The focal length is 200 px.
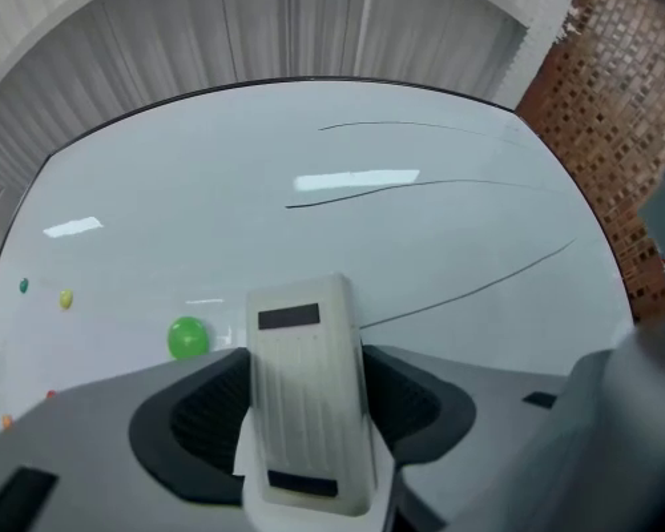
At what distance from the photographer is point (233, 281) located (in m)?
0.140

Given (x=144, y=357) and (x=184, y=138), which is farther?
(x=184, y=138)

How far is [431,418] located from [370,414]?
2.05 inches

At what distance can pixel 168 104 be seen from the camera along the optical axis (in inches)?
9.07

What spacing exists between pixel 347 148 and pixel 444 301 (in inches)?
7.30

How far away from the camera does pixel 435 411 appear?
5.9 cm

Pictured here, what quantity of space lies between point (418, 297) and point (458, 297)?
3.9cm

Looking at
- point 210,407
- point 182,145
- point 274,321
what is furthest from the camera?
point 182,145

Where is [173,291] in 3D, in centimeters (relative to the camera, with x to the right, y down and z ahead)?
(-12.4, 2.3, 13.0)

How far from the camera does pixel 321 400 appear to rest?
9.4cm

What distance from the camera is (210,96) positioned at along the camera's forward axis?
0.241 m

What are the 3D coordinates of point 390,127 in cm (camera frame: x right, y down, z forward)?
(8.4, -18.8, 23.8)

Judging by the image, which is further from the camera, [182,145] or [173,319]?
[182,145]

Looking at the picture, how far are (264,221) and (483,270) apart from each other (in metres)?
0.204

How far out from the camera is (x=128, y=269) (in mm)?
129

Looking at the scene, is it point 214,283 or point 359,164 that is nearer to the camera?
point 214,283

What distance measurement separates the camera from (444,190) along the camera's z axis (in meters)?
0.202

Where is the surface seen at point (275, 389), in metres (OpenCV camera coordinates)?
(-0.029, 0.067, 0.098)

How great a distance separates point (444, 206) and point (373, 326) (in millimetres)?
143

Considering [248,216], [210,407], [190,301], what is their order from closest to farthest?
[210,407] < [190,301] < [248,216]

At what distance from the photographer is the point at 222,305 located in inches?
5.23

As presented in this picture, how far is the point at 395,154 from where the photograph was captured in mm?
213

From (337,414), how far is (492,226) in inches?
9.09
